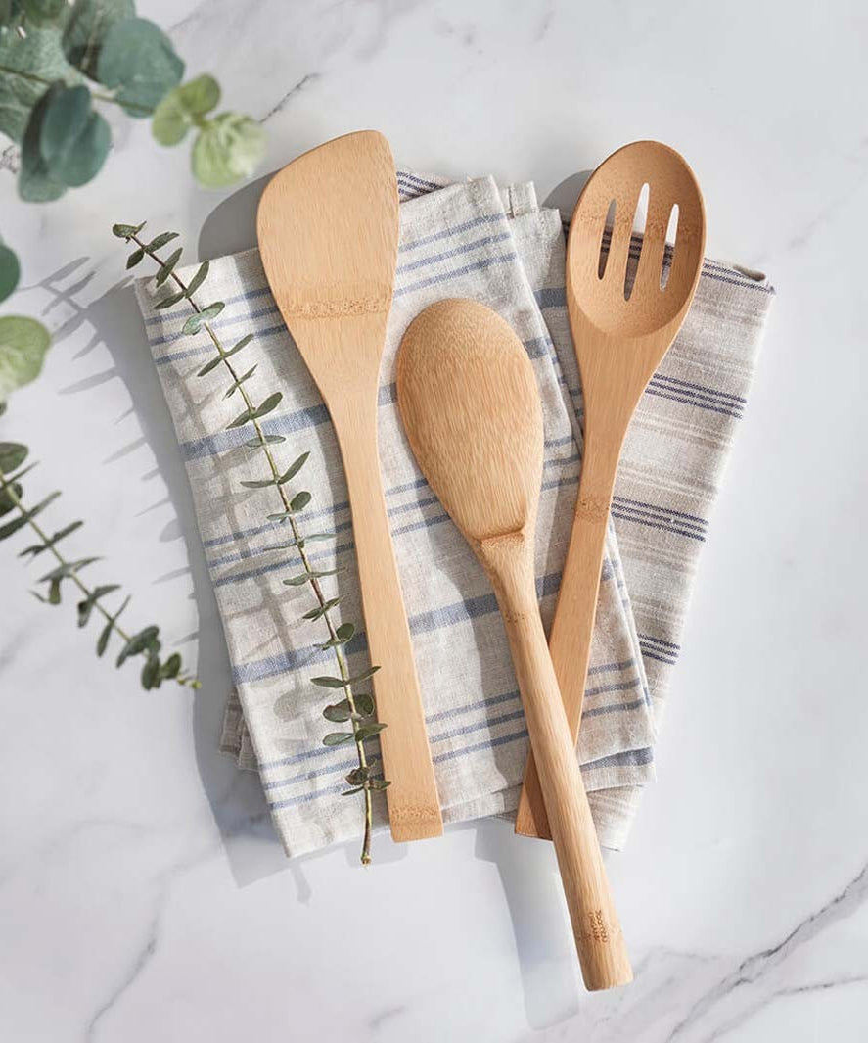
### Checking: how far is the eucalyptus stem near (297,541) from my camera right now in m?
0.665 meters

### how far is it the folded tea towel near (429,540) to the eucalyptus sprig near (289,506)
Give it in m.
0.065 meters

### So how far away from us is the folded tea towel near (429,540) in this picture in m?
0.687 meters

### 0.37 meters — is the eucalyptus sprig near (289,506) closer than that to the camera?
no

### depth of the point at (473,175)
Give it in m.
0.710 meters

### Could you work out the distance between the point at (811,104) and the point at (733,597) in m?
0.230 meters

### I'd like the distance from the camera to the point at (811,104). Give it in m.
0.718 meters

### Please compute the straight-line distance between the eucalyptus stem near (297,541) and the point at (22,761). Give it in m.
0.167 meters

